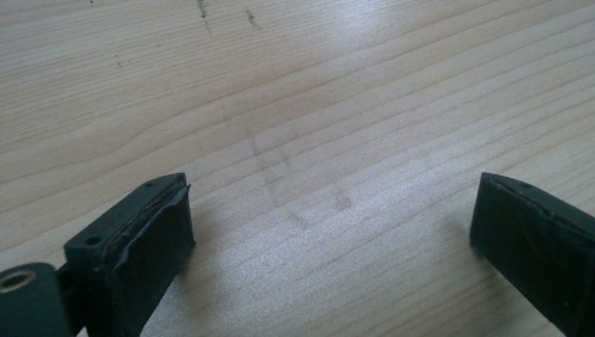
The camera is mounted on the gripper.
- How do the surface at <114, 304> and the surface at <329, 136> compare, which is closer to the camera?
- Out of the surface at <114, 304> and the surface at <329, 136>, closest to the camera is the surface at <114, 304>.
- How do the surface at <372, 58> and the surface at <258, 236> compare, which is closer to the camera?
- Out of the surface at <372, 58> and the surface at <258, 236>, closest to the camera is the surface at <258, 236>.
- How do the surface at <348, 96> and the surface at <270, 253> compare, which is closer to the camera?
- Out of the surface at <348, 96> and the surface at <270, 253>, closest to the camera is the surface at <270, 253>.
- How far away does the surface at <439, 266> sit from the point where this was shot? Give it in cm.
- Along the camera's viewing axis, the surface at <439, 266> is 10 cm out.
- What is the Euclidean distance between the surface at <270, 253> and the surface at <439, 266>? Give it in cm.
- Straight-line distance, the surface at <270, 253> to the surface at <439, 266>: 5 cm.
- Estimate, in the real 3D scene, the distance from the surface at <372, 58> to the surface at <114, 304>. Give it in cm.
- The surface at <114, 304> lies at a distance from the surface at <372, 58> of about 13 cm.
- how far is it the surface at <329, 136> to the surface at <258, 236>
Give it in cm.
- The distance separating the surface at <329, 136> and the surface at <258, 236> is roughly 5 cm.
